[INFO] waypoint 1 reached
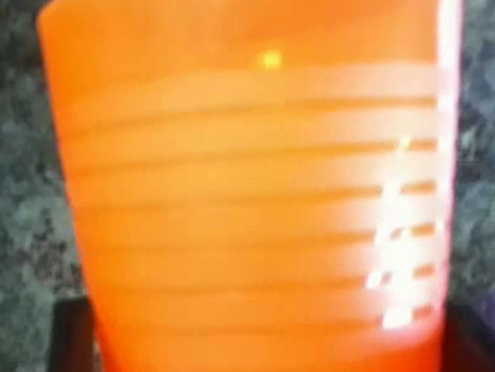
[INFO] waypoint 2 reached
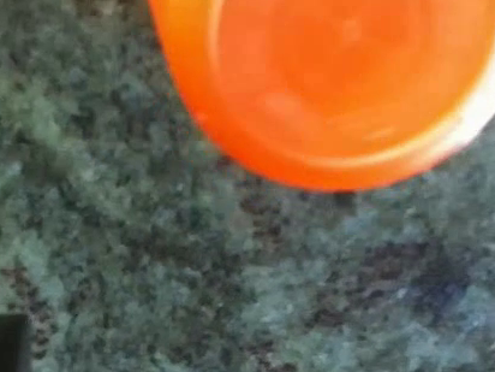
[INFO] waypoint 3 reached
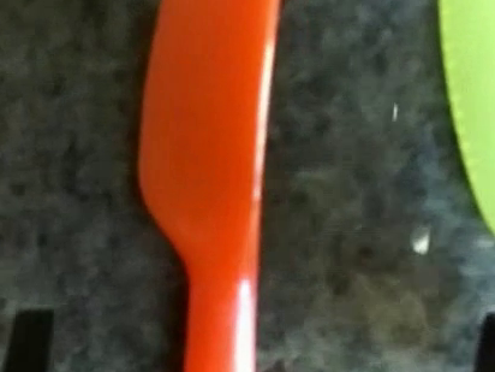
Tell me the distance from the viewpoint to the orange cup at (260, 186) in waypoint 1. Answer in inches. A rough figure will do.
approx. 5 in
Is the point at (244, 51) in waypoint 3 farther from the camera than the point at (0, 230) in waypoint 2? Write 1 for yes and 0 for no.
0
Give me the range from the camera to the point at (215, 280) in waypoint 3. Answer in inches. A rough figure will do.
approx. 7 in
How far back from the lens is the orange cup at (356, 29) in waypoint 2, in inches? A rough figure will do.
approx. 6 in
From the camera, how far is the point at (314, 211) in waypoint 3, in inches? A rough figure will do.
approx. 7 in
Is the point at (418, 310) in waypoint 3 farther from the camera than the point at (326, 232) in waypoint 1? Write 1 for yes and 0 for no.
1
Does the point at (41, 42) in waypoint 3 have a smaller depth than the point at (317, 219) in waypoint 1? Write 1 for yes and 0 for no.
0
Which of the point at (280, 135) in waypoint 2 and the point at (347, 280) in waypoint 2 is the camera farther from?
the point at (347, 280) in waypoint 2
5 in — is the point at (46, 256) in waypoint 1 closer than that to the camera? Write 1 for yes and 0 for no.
0
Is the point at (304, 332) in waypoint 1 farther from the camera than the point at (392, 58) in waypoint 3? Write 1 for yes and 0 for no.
0
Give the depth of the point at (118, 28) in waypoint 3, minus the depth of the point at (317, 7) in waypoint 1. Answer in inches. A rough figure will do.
1 in
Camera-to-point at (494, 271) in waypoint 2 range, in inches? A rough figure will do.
approx. 10 in
